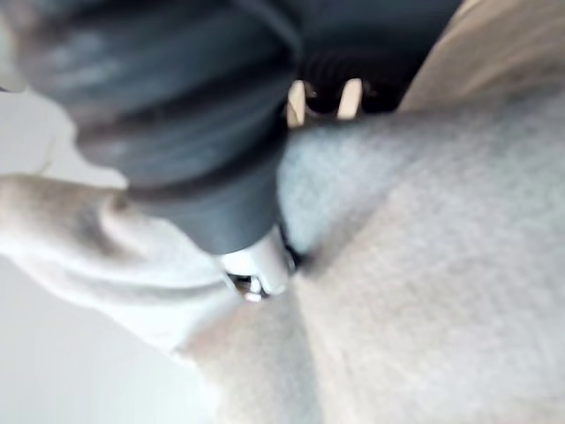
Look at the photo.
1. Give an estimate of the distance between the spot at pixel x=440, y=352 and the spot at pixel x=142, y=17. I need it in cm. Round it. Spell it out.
nine centimetres
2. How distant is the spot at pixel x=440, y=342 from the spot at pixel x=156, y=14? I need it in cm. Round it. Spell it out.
eight centimetres
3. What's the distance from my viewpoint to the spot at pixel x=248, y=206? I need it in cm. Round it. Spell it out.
six centimetres
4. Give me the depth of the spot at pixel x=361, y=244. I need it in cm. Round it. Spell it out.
seven centimetres
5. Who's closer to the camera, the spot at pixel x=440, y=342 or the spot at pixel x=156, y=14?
the spot at pixel x=156, y=14
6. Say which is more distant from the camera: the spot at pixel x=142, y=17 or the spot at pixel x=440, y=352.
the spot at pixel x=440, y=352
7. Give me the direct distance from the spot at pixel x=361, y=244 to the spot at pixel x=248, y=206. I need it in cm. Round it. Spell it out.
three centimetres
